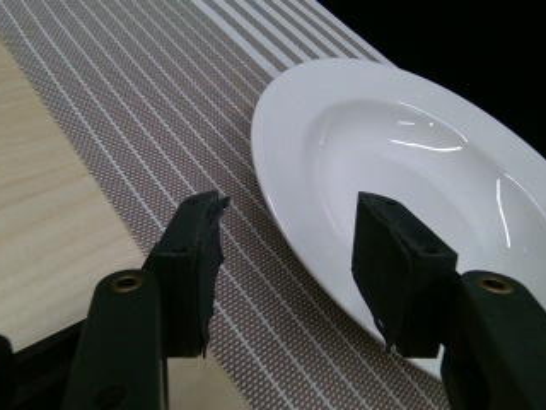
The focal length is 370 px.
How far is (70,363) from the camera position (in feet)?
0.209

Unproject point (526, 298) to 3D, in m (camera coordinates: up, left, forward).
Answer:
(-0.016, -0.044, 0.066)

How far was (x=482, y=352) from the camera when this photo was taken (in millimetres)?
58

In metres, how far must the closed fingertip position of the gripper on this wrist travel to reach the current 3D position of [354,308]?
0.039

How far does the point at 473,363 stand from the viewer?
6.6 centimetres

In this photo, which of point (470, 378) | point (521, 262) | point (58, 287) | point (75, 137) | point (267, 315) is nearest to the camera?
point (470, 378)

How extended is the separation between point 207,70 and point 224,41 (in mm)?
47

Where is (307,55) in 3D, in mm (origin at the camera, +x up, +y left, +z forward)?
(126, -29, 314)

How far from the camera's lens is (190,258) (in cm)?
7.2

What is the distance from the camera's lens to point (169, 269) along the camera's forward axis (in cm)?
7.3

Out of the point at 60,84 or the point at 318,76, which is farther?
the point at 318,76

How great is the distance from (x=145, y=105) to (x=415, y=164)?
181 mm

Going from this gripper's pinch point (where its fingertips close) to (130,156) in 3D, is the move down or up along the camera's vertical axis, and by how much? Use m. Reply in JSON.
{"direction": "up", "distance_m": 0.032}

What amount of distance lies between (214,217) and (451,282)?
54 millimetres

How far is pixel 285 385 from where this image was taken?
0.143 meters

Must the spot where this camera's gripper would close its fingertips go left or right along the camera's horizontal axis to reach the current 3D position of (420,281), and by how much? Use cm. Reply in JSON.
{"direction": "right", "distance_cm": 2.4}

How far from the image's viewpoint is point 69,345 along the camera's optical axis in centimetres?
6.4

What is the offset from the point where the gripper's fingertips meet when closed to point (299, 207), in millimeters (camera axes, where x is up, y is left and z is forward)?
(6, -6, 45)

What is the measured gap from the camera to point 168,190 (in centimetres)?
18.1

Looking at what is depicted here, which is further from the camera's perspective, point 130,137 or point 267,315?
point 130,137

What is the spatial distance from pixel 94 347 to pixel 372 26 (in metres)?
0.494

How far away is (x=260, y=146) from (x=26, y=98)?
0.127 m

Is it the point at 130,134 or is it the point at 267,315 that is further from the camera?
the point at 130,134

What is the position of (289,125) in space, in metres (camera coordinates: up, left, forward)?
(0.042, -0.008, 0.195)

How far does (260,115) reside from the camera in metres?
0.183

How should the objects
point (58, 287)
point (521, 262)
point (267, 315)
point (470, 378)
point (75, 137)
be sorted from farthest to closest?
1. point (521, 262)
2. point (75, 137)
3. point (267, 315)
4. point (58, 287)
5. point (470, 378)

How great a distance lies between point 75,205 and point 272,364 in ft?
0.354
